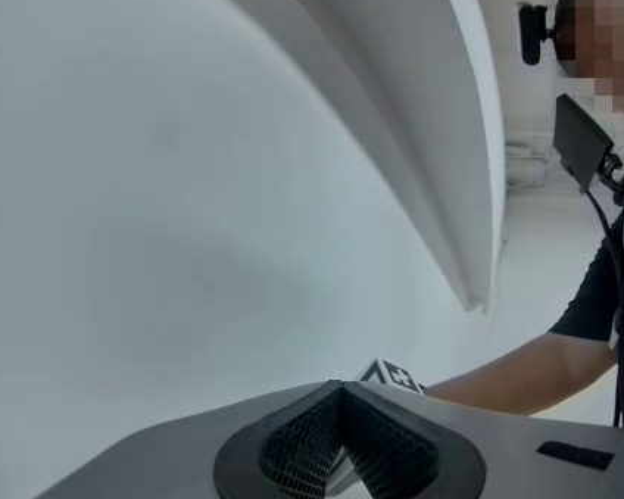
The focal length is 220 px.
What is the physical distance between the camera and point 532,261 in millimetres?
1921

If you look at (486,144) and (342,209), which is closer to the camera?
(342,209)

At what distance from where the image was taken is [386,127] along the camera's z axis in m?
0.413

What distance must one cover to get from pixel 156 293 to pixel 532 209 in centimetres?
354.1

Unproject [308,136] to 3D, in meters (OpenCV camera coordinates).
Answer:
(-0.007, -0.146, 0.274)

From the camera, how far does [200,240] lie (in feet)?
0.646

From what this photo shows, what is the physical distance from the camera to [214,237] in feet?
0.675

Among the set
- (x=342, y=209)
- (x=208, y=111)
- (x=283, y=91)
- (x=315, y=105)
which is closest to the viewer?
(x=208, y=111)

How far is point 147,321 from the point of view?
0.166m

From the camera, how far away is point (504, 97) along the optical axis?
142.9cm

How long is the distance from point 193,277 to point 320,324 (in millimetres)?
195

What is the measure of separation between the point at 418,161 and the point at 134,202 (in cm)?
61.4

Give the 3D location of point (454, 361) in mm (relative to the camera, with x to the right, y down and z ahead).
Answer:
(894, 701, 1129)

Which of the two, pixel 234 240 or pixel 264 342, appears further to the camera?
pixel 264 342

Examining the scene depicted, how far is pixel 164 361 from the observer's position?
17.4 centimetres

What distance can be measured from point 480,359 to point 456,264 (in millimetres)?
1853

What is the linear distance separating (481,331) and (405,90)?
102.73 inches

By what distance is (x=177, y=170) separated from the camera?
0.176 m

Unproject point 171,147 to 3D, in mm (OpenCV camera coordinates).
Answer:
(-120, -88, 170)

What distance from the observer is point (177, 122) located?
0.555 feet

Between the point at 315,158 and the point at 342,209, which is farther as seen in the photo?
the point at 342,209

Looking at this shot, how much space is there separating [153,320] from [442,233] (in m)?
0.881

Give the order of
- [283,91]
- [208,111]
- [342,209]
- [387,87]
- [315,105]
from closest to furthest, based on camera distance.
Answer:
[208,111] < [283,91] < [315,105] < [342,209] < [387,87]
